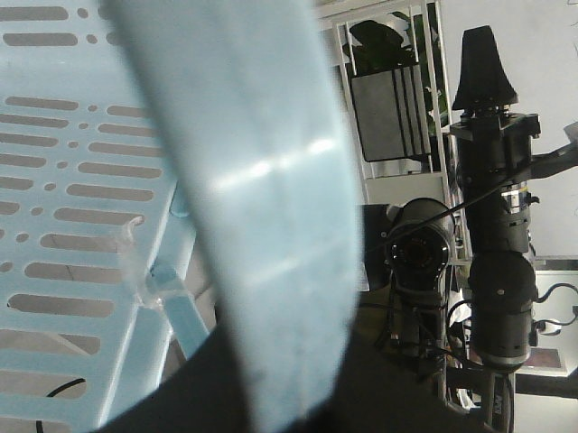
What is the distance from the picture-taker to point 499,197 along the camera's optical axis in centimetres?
38.4

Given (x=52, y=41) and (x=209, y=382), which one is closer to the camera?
(x=209, y=382)

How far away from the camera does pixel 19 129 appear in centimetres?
29.7

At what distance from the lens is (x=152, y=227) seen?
252 mm

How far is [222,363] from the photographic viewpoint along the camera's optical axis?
0.234 feet

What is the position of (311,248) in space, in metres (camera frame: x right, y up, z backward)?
(0.005, -0.007, -0.063)

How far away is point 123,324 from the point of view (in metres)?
0.211

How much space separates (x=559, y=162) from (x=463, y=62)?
0.376 ft

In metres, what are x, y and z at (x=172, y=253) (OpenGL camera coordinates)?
(-0.058, -0.029, -0.242)

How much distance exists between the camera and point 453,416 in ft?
0.218

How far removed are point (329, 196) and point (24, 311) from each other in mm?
206

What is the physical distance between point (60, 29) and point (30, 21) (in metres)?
0.018

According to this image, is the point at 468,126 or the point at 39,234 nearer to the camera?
the point at 39,234

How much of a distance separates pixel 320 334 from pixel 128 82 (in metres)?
0.308

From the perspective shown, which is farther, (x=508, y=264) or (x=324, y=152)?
(x=508, y=264)

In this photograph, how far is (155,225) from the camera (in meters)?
0.253

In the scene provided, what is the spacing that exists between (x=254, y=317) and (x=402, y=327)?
0.448 meters

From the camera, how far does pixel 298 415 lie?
0.067m

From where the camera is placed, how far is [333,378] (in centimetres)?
6.9

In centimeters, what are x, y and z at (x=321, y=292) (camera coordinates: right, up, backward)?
(0.6, -1.4, -6.5)

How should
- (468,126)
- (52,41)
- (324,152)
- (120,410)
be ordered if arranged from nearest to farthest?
1. (324,152)
2. (120,410)
3. (52,41)
4. (468,126)

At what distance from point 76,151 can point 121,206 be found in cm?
6.0

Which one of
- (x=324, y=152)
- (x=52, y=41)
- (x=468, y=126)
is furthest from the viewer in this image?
(x=468, y=126)
